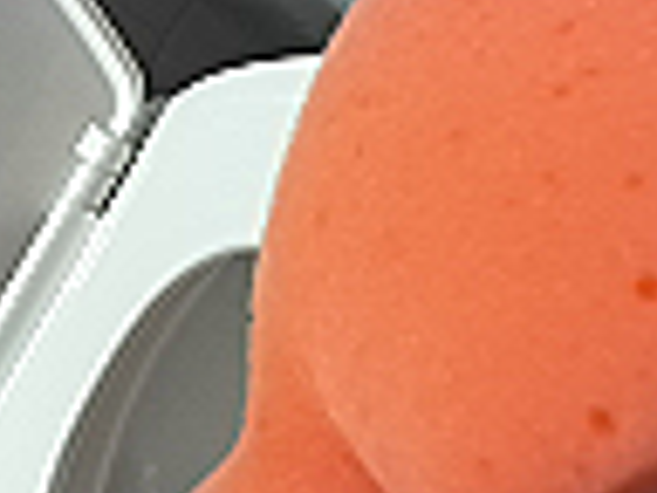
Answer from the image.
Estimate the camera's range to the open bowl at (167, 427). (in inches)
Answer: 13.3 inches
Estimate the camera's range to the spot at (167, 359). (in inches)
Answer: 12.8 inches
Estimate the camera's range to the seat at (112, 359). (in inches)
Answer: 12.2 inches
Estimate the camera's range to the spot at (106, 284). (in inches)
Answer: 12.4 inches
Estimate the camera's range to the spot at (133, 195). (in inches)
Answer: 12.8 inches
